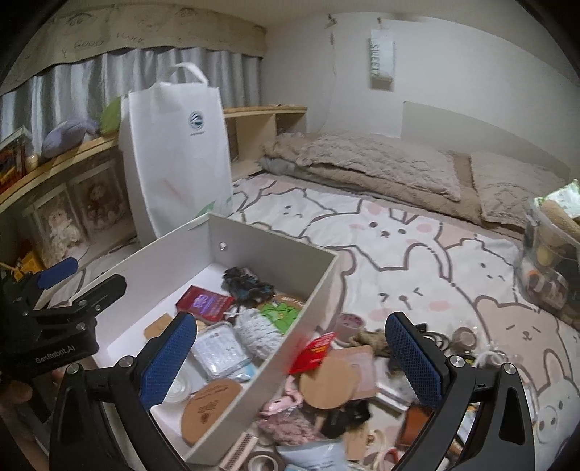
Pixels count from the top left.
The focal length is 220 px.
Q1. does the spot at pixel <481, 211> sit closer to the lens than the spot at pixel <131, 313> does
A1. no

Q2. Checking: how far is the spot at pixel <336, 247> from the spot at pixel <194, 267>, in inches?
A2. 12.5 inches

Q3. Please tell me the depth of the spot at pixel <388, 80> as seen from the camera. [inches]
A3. 33.0 inches

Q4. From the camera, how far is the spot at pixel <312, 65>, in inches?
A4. 38.1 inches

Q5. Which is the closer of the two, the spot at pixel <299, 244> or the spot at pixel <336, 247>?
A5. the spot at pixel <299, 244>

